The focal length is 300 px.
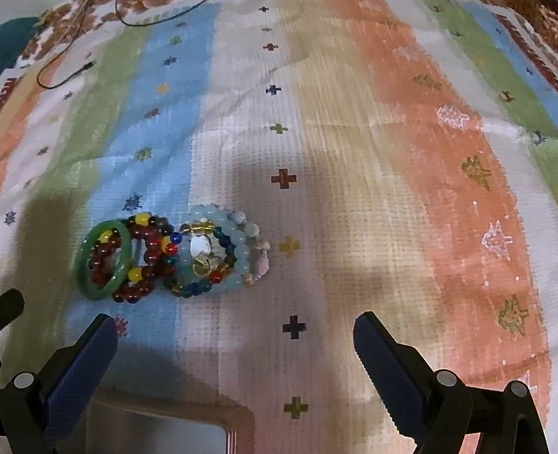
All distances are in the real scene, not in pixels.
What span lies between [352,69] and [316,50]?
57 mm

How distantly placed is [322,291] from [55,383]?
171 millimetres

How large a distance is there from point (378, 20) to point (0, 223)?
60.6 centimetres

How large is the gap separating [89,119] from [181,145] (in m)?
0.17

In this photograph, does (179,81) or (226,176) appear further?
(179,81)

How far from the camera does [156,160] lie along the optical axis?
0.27m

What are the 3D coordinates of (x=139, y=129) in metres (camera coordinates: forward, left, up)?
(0.290, 0.151, 0.110)

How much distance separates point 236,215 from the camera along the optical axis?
22.9 cm

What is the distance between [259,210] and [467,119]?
9.88 inches

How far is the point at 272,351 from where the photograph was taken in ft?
0.61

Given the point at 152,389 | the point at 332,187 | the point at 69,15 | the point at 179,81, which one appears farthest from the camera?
the point at 69,15

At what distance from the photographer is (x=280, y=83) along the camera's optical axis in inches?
11.48

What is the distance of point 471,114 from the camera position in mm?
266

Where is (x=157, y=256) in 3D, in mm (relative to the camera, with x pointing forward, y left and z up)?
(221, 96, -24)

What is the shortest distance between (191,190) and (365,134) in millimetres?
164

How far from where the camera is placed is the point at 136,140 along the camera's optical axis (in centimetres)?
28.3

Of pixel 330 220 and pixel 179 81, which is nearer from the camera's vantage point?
pixel 330 220

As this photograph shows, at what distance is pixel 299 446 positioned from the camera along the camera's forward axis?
6.10 inches

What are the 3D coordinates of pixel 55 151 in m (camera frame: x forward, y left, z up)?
(0.298, 0.288, 0.104)

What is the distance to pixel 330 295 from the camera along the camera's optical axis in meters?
0.20

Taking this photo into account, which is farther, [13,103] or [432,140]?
[13,103]

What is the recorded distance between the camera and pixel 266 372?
181mm

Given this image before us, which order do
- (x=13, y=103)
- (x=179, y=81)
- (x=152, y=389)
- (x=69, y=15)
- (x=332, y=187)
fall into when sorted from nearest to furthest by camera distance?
(x=152, y=389), (x=332, y=187), (x=179, y=81), (x=13, y=103), (x=69, y=15)
